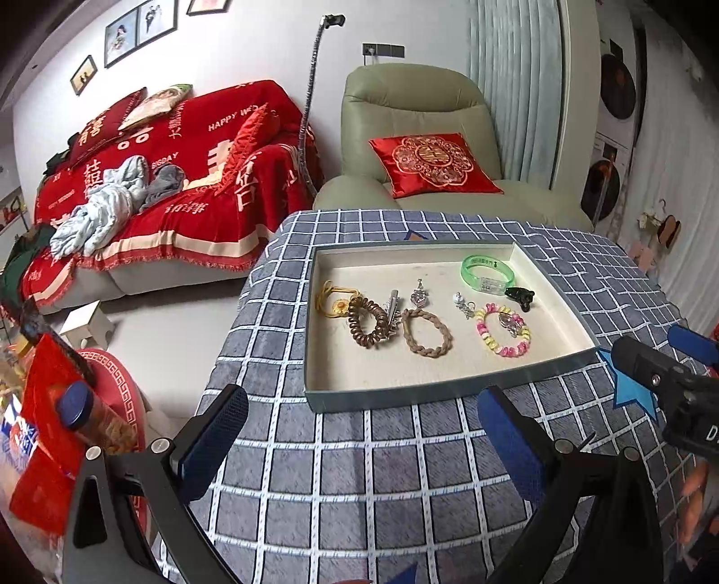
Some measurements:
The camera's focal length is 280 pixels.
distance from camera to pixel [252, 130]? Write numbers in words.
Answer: Eighty-two centimetres
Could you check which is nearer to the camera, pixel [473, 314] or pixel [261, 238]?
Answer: Pixel [473, 314]
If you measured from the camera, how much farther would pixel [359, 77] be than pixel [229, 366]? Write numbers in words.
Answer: Seventy-three centimetres
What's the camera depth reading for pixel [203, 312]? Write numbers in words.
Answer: One hundred eleven centimetres
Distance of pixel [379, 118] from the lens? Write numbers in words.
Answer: One hundred three centimetres
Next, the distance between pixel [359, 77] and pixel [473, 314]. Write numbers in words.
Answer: One hundred twenty-nine centimetres
